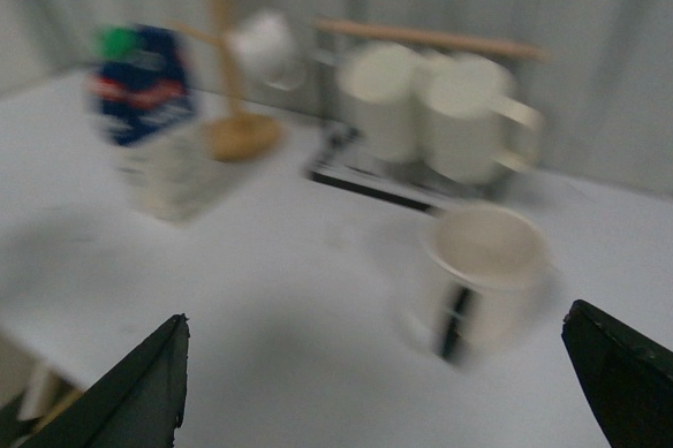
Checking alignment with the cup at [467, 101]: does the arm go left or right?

Right

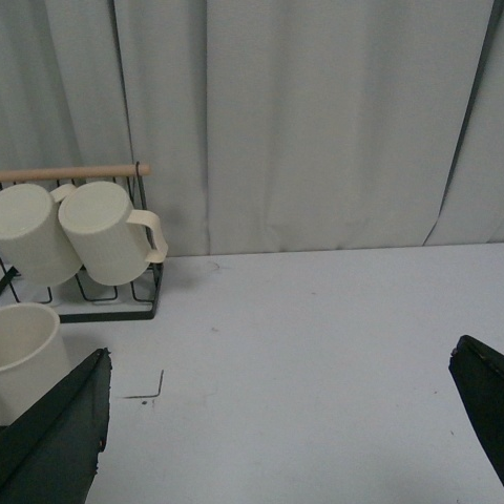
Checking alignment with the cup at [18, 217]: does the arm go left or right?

Left

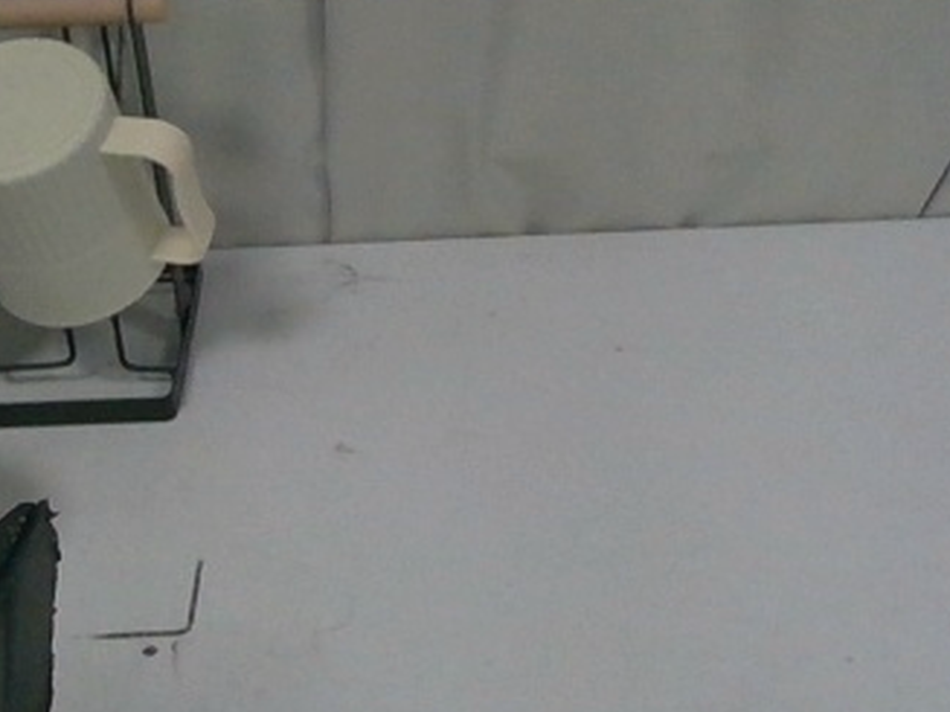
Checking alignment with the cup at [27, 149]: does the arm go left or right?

Left

